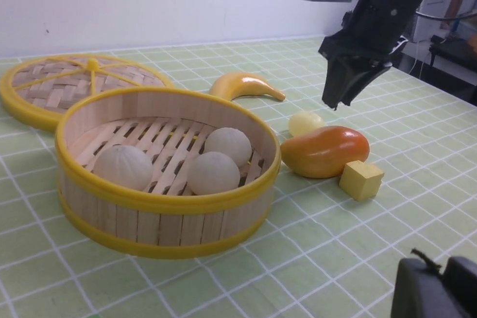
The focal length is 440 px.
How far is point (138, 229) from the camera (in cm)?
37.4
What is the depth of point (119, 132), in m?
0.50
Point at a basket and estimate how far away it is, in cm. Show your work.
Pixel: (161, 222)
Opposite edges: (58, 172), (278, 172)
Span in the image = 278 - 58 = 220 px
True span ~ 20.0 cm
Distance = focal length * true span / span in the image = 440 * 20.0 / 220 = 40.0 cm
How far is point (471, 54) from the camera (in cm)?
117.9
